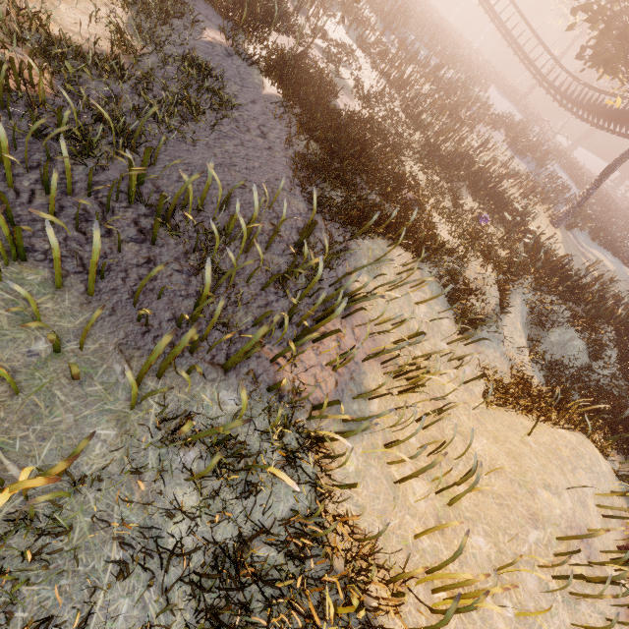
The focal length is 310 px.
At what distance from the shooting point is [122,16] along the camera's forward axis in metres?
7.37

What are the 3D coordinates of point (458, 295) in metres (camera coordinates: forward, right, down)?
(10.25, 4.69, -0.62)

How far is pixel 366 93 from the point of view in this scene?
1363cm

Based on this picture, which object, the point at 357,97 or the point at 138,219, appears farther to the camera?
the point at 357,97

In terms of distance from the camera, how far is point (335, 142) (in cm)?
957

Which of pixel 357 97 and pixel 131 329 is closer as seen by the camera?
pixel 131 329

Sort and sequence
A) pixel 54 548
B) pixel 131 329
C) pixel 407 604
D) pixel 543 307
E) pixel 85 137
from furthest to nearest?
pixel 543 307, pixel 85 137, pixel 407 604, pixel 131 329, pixel 54 548

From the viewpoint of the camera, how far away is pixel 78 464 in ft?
10.1

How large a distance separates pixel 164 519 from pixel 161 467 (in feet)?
1.64

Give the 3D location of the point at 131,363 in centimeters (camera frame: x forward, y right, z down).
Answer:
(380, -221, 59)

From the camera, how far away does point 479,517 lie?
5.87 m

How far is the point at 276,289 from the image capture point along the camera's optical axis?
5.70 metres

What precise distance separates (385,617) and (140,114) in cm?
901

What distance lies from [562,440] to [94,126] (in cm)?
1306

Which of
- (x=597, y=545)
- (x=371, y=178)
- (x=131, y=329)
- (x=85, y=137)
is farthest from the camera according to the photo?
(x=371, y=178)

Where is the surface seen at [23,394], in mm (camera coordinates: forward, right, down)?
(3135, -2905, 798)

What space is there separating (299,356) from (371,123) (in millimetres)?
11201

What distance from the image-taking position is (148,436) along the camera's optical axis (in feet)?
11.5

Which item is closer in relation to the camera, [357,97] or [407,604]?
[407,604]

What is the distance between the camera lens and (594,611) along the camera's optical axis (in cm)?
551

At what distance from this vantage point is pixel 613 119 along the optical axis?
73.6 ft

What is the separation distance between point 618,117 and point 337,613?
32520 millimetres

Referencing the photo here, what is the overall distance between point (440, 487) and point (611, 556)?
14.4 feet
